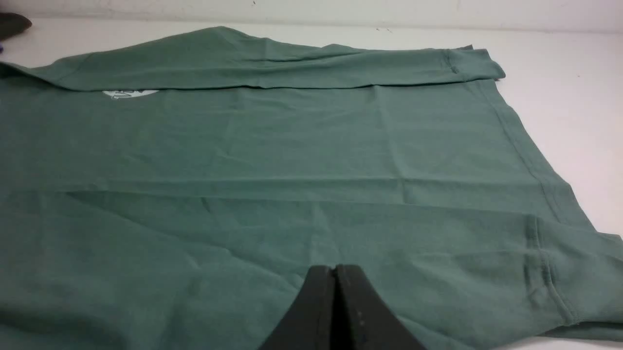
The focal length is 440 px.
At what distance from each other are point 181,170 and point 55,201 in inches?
4.06

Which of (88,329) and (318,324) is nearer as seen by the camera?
(318,324)

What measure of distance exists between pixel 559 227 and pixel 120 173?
373mm

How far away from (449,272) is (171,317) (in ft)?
0.614

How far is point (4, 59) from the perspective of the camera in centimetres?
62.3

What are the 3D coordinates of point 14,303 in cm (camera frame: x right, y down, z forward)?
(-19.7, 7.7, 28.4)

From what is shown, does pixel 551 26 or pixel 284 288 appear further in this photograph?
pixel 551 26

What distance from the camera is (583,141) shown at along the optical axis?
449 millimetres

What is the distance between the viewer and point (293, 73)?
23.09 inches

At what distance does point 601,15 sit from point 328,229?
2.163 ft

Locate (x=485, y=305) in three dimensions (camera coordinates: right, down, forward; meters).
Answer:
(0.106, 0.079, 0.286)

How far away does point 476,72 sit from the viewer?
22.99 inches

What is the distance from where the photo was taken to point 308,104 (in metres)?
0.517

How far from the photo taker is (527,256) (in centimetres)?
32.1

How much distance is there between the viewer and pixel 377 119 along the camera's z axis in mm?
489

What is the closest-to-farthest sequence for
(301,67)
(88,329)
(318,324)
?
(318,324) < (88,329) < (301,67)

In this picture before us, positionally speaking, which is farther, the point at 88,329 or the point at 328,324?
the point at 88,329

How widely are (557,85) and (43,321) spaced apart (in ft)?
1.918

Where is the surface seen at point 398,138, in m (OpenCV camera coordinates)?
(0.080, -0.046, 0.455)

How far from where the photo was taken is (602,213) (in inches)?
14.08

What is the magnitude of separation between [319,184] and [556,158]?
9.04 inches

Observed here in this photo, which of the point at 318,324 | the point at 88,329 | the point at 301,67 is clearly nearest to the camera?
the point at 318,324

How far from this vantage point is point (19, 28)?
0.702 m
